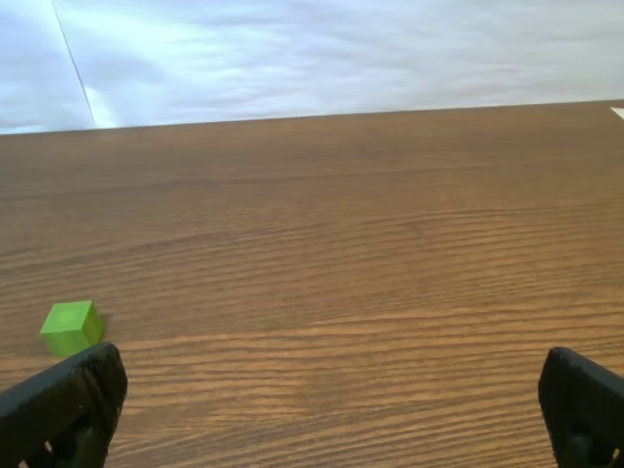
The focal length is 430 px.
[request] I want to know how far point (525, 319) is from point (20, 142).
1) 98.4 cm
2) 62.3 cm
[reply] 2
[request] Is point (230, 229) at less than 30 cm from the camera?
1) No
2) Yes
[reply] 1
[request] Is point (20, 142) less than 100 cm out from the lens?
1) Yes
2) No
[reply] 1
[request] Estimate depth: point (18, 147).
1) 35.6 cm
2) 86.7 cm
3) 55.6 cm
4) 135.3 cm
[reply] 3
[request] Between point (82, 306) and point (373, 129), which is nearer the lens?
1) point (373, 129)
2) point (82, 306)
[reply] 2
[request] Now determine: point (525, 319) or point (277, 265), which is farther from the camera?
1) point (525, 319)
2) point (277, 265)
[reply] 2
